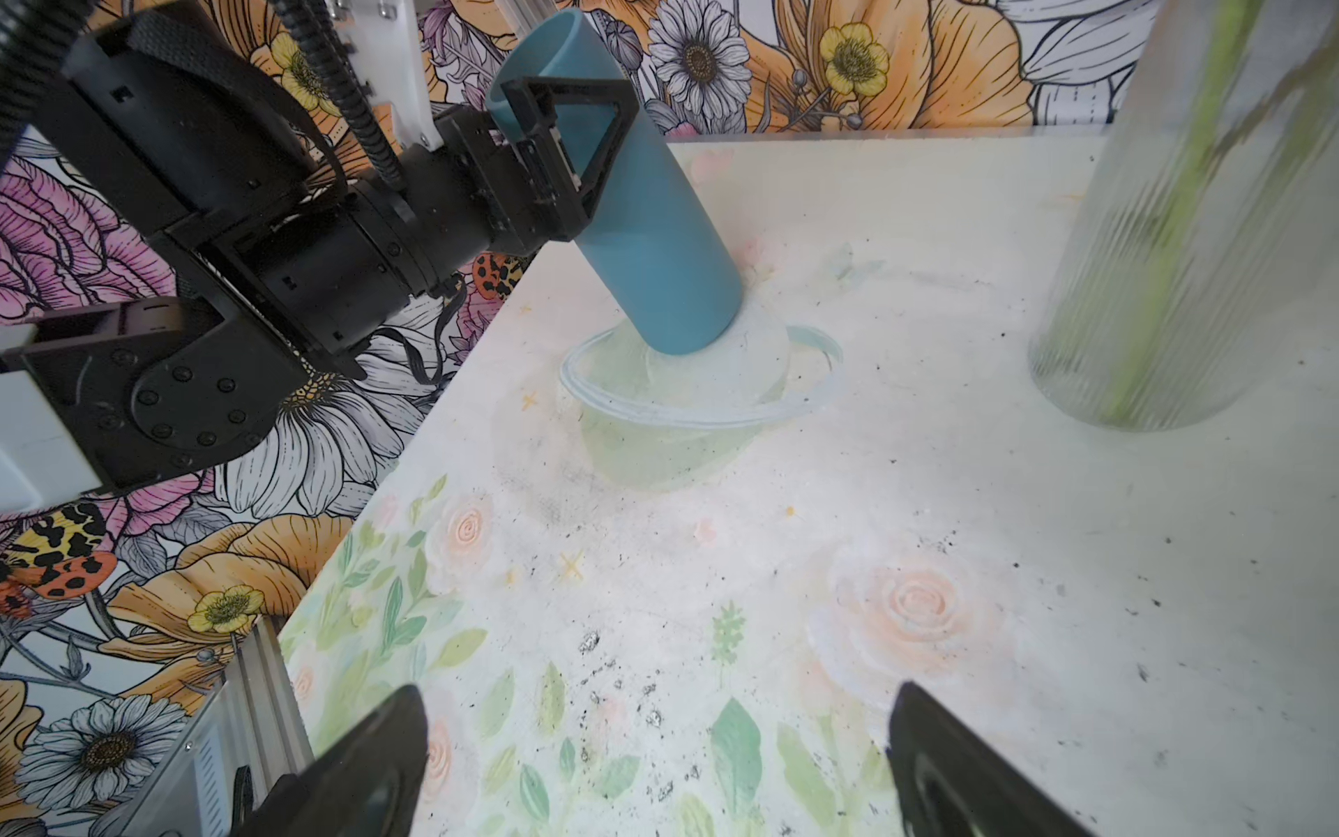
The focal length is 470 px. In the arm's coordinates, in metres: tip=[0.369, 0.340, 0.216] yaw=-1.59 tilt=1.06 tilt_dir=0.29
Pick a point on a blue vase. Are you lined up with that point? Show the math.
Blue vase: at (653, 248)
Spot straight below the gripper: (841, 717)
Offset right in the image ~ -0.059 m
Offset up in the image ~ 0.262 m
Image right, in the arm's axes = (cos(yaw), sin(yaw)) = (cos(-1.59), sin(-1.59)) = (-0.019, -1.000)
Image up, in the arm's axes = (-sin(yaw), cos(yaw)) = (1.000, -0.019)
Move = offset right * image right + offset up * image up = -0.059 * (-0.019, -1.000) + 0.262 * (1.000, -0.019) = (0.263, 0.054) m
Goal = tip + move = (0.369, 0.340) + (0.263, 0.054) = (0.632, 0.394) m
Length of the move = sqrt(0.263**2 + 0.054**2) = 0.268 m
Lined up (within 0.02 m)? 0.268 >= 0.02, so no
